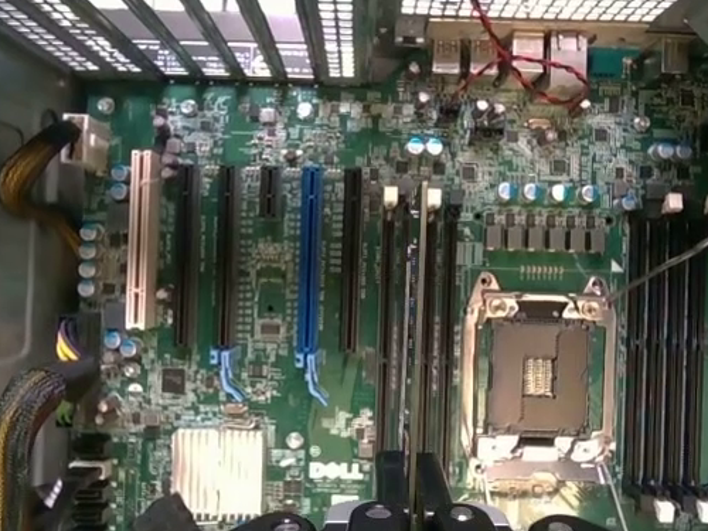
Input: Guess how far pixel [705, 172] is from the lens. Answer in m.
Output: 0.279 meters
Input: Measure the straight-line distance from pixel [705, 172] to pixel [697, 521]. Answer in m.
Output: 0.178 meters
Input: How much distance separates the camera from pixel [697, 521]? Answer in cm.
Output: 27.9 centimeters
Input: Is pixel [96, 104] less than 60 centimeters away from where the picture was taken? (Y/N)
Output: Y
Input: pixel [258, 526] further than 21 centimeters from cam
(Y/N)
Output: N
